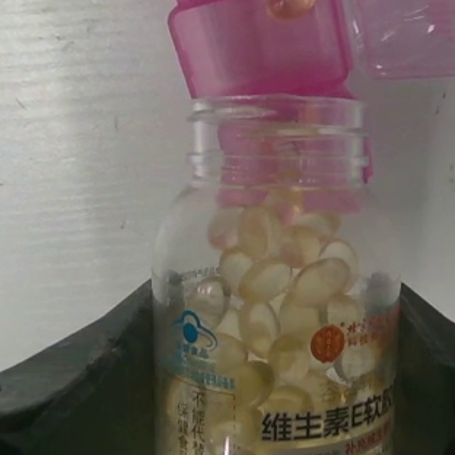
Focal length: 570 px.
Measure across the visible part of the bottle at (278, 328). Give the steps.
Actual size ~ 4.5 cm
Endpoints: (155, 328), (395, 328)
Apparent size = 395 - 155 = 240 px
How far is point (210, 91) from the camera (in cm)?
13.5
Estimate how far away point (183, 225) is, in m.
0.104
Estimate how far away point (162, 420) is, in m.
0.106
